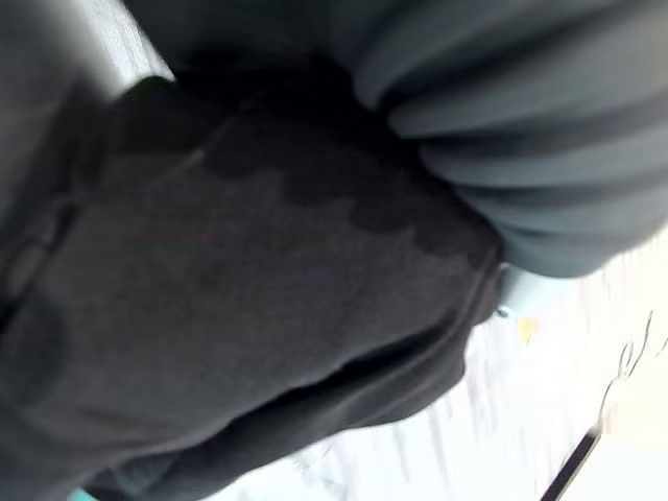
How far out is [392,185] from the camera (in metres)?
0.079

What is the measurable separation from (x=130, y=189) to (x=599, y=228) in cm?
10.4

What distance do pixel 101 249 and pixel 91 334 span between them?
0.017m

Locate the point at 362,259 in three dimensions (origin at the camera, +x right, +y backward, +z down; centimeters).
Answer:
(0.5, -7.4, 0.0)

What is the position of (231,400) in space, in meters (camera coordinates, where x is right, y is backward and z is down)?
(-0.024, -0.068, 0.030)

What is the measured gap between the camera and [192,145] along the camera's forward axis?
7.1 cm

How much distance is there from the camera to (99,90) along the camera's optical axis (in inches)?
3.52

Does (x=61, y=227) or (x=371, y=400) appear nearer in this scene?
(x=61, y=227)

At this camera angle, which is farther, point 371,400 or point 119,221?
point 371,400

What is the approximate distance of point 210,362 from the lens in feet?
0.212

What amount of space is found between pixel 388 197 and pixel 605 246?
54 mm

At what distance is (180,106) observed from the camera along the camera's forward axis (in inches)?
2.81

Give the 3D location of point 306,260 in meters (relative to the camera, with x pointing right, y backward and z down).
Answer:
(-0.008, -0.072, 0.000)

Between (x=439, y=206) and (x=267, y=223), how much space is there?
4.3cm

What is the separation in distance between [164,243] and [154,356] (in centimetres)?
2.3

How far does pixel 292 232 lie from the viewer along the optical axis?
7.2 cm

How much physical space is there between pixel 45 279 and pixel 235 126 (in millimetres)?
49

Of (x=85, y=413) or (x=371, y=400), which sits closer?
(x=85, y=413)

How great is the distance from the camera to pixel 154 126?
0.069 meters

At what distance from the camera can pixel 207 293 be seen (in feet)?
0.217

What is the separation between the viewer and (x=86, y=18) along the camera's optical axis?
0.334 ft
